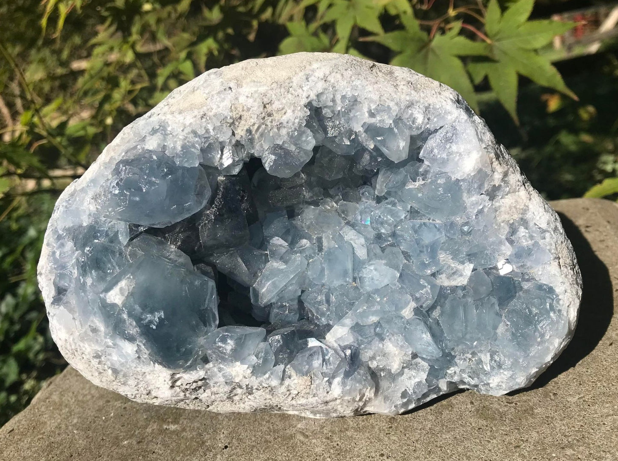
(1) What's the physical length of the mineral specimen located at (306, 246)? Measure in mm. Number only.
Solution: 195
